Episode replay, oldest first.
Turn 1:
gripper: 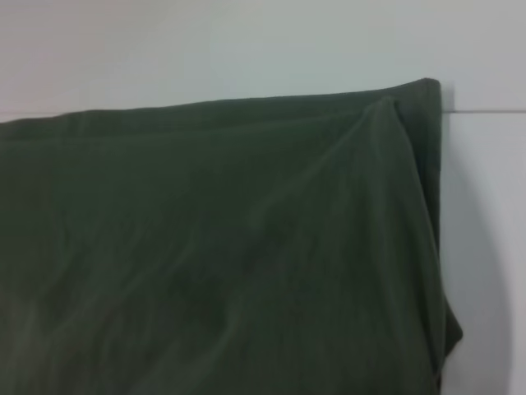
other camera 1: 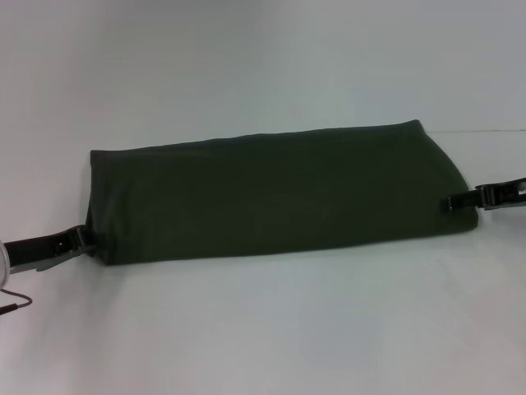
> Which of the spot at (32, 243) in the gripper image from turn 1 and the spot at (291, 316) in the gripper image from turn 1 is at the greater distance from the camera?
spot at (32, 243) in the gripper image from turn 1
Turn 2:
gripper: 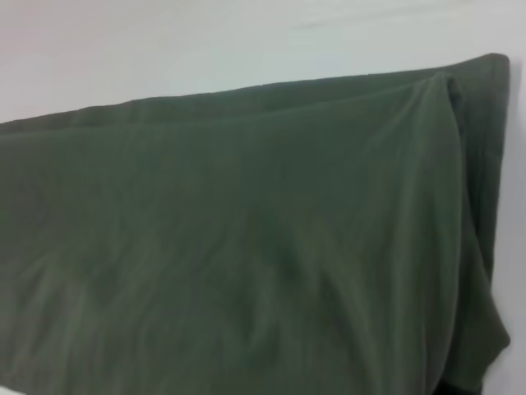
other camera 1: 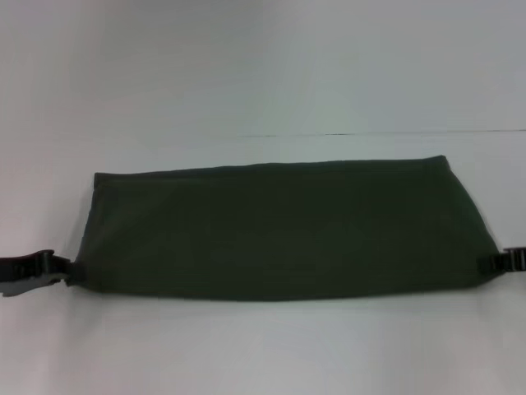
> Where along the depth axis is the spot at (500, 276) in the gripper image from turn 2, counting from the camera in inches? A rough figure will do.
9
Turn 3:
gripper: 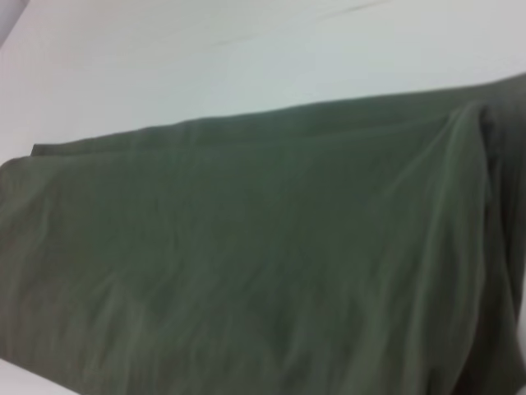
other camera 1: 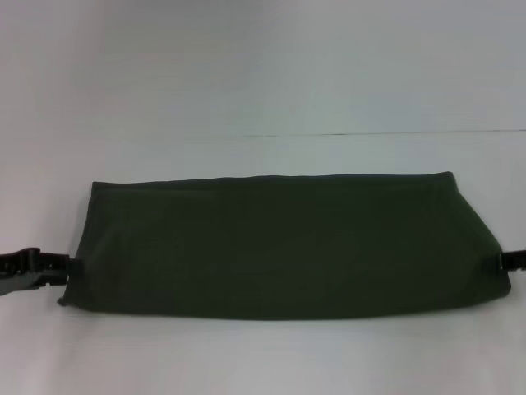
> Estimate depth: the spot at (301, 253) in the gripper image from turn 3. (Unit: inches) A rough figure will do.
12
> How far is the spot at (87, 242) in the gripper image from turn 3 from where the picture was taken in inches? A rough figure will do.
18
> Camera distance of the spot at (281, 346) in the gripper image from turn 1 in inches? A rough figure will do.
10
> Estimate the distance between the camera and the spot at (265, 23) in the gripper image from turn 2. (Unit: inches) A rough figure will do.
16
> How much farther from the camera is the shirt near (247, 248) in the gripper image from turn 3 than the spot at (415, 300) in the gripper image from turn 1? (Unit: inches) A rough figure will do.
4
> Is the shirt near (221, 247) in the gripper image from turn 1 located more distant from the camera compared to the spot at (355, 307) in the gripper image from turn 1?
yes
